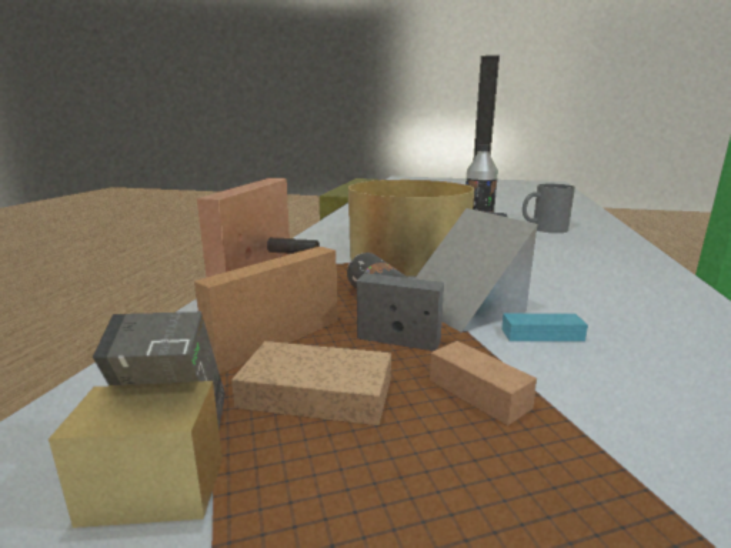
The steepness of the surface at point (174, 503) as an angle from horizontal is 90 degrees.
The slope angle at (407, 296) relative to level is 90 degrees.
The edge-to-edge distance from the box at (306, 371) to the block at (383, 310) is 7 centimeters.
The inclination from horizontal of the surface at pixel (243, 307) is 90 degrees.
